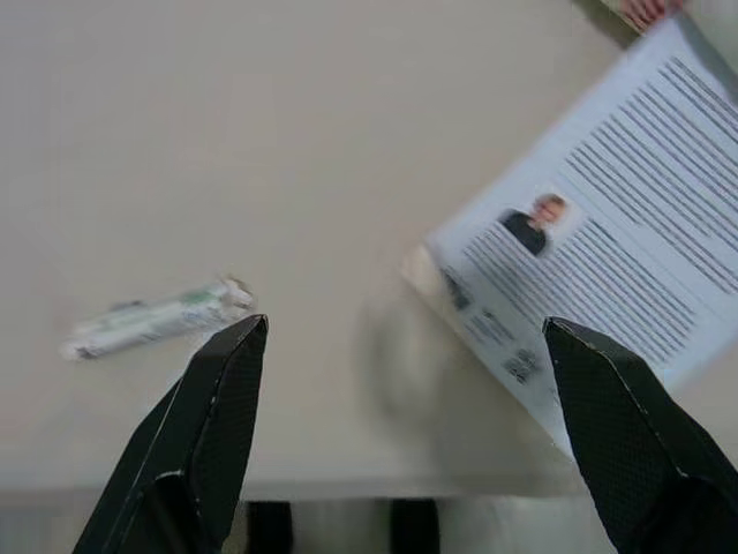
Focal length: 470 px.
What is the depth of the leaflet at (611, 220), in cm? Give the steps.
Real size ≈ 14.5 cm
Endpoints: (539, 142), (727, 345)
Size in the image = √((727 - 539)² + (345 - 142)²) = 277 px
Depth = focal length × real size / size in the image = 470 × 14.5 / 277 = 24.6 cm
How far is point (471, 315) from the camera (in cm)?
26.6
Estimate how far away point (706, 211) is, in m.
0.243
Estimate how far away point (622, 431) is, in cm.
7.8
